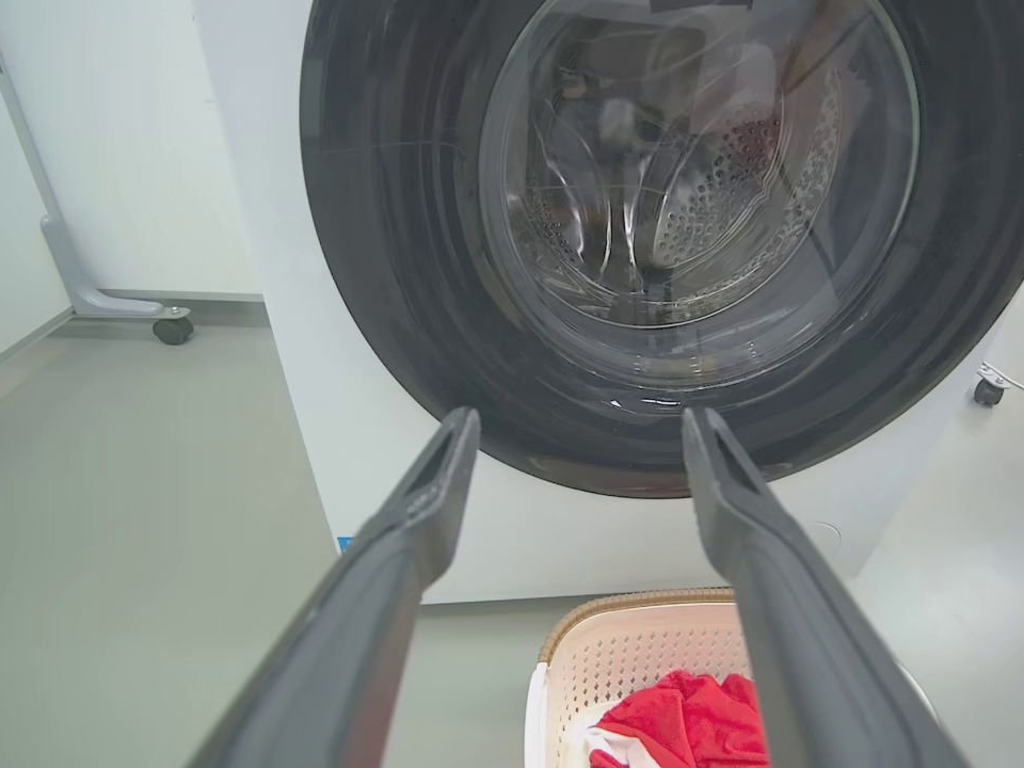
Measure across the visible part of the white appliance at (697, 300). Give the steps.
Physical size ≈ 55.4 cm
Edge pixels: (267, 300), (1007, 300)
Size in the image = 1007 - 267 = 740 px
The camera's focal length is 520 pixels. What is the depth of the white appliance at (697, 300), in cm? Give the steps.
Distance = focal length × physical size / size in the image = 520 × 55.4 / 740 = 38.9 cm
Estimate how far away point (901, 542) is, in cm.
77.7
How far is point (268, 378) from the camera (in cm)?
98.6
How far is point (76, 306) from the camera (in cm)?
110.3
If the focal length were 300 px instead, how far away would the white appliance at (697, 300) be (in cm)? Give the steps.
Distance = focal length × physical size / size in the image = 300 × 55.4 / 740 = 22.5 cm
